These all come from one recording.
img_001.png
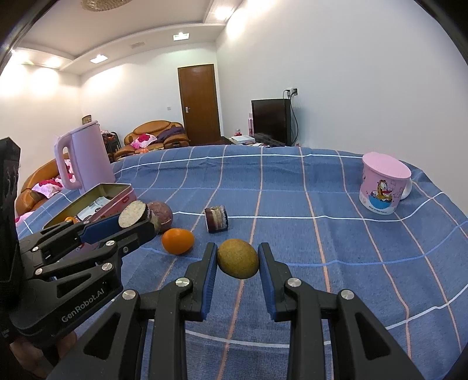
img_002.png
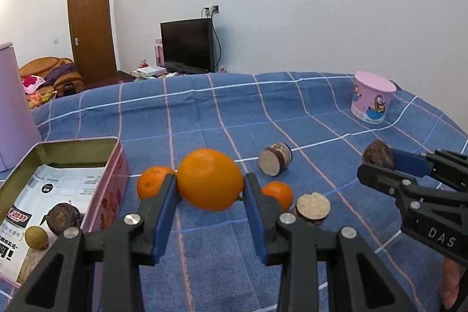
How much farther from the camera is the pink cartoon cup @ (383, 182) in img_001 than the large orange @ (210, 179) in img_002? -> 108 millimeters
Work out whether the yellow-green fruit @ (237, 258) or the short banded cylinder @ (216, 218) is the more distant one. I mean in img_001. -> The short banded cylinder
